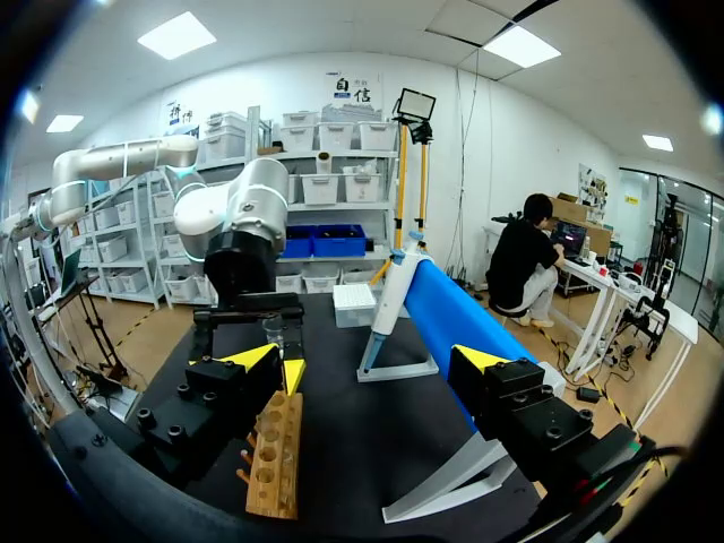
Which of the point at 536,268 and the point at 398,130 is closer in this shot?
the point at 536,268

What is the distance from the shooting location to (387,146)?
1715mm

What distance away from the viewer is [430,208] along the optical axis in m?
2.434

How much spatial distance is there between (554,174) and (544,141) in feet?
1.645

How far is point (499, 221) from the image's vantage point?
6.778 feet

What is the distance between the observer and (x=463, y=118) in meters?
2.132

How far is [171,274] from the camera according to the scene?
2001 mm

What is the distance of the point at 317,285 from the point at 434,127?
6.535 ft

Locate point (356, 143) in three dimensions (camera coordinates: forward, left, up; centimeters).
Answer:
(180.7, 8.1, 100.5)

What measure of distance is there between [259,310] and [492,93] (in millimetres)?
3242

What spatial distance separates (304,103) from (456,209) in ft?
6.444

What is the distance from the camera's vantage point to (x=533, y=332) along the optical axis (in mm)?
1702

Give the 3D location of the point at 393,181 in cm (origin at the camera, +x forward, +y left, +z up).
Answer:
(215.7, -24.9, 78.0)

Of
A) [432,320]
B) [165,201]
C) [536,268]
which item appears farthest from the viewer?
[165,201]

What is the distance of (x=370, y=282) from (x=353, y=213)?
2.383ft

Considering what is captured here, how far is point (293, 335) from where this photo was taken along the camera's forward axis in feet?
0.757

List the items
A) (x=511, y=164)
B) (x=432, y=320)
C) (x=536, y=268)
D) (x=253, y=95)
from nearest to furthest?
(x=432, y=320) < (x=536, y=268) < (x=253, y=95) < (x=511, y=164)

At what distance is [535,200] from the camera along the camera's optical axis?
120.0 centimetres

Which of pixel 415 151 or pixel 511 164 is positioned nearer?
pixel 415 151

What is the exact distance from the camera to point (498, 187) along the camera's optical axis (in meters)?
2.449

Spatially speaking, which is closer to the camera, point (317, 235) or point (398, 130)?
point (398, 130)

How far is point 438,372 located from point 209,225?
0.505 m

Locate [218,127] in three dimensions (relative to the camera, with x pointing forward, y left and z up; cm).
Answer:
(145.3, 122.1, 113.0)
